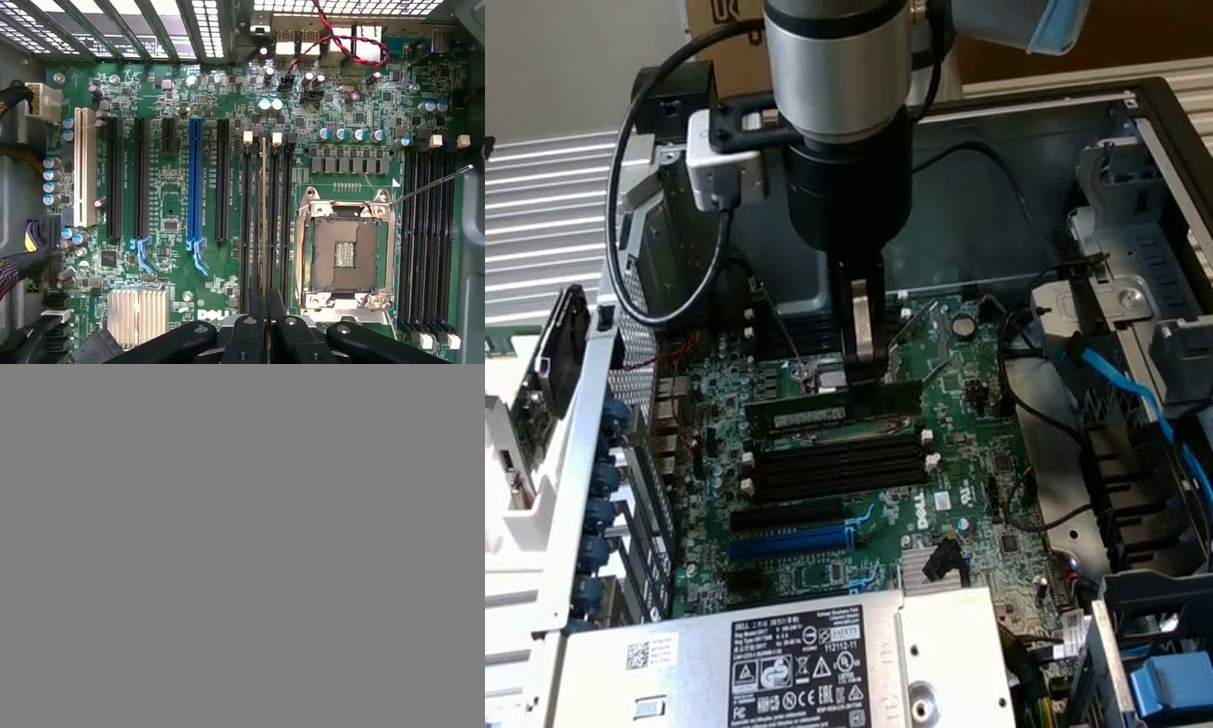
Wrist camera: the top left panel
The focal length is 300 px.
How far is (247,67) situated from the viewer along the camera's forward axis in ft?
0.75

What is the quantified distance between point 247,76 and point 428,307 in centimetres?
22.8

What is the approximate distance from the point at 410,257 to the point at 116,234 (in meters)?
0.23

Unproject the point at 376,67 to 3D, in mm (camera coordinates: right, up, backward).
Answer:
(104, 91, -228)

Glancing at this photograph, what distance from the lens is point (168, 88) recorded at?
0.23 meters

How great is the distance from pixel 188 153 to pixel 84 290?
5.31 inches

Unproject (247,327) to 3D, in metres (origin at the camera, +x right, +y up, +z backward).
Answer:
(0.002, -0.049, -0.104)

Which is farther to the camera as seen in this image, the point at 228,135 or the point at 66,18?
the point at 228,135

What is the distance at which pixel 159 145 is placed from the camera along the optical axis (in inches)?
9.01

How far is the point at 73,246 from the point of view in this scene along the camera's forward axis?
23.0 cm

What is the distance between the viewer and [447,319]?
23.0 cm

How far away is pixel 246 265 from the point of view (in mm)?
231

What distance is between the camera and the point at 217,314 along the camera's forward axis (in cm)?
23.3

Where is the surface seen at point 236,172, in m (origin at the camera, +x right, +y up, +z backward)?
(-0.004, 0.010, -0.230)

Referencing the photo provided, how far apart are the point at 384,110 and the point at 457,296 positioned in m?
0.16

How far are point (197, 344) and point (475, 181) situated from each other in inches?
9.43

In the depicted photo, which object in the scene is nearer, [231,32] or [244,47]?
[231,32]

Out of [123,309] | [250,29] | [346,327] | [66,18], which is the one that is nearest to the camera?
[346,327]

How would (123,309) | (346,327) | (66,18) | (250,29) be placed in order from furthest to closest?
(123,309)
(250,29)
(66,18)
(346,327)

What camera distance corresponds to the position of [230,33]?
0.593ft

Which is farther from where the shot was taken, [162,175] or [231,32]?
[162,175]

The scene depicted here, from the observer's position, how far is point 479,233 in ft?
0.72

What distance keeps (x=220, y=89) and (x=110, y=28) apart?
3.29 inches
